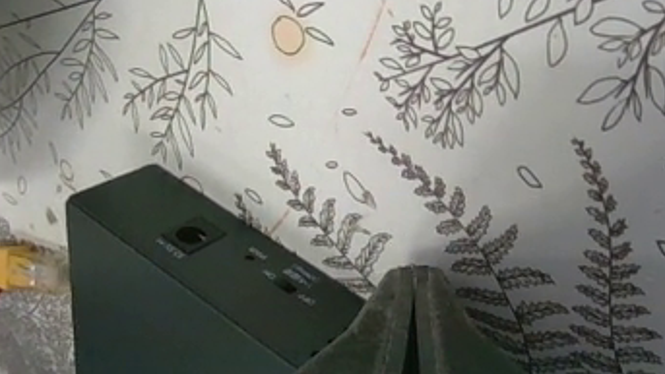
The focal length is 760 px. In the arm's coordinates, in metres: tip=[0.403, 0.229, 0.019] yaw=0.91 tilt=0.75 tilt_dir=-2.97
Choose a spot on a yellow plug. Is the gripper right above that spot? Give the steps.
Yellow plug: at (4, 266)
Where the gripper would land: (426, 278)
Gap right in the image ≈ -0.155 m
Gap up in the image ≈ -0.040 m
Image right, in the arm's axes = (cos(yaw), sin(yaw)) = (cos(0.91), sin(0.91)) = (0.614, 0.790)
Image up, in the arm's axes = (-sin(yaw), cos(yaw)) = (-0.790, 0.614)
Move = gap right × image right + gap up × image up = -0.155 × (0.614, 0.790) + (-0.040) × (-0.790, 0.614) = (-0.064, -0.147) m
New position = tip + move = (0.403, 0.229) + (-0.064, -0.147) = (0.339, 0.082) m
Length of the move = √((-0.064)² + (-0.147)²) = 0.160 m
Lined up (within 0.02 m)? 0.160 ≥ 0.02, so no
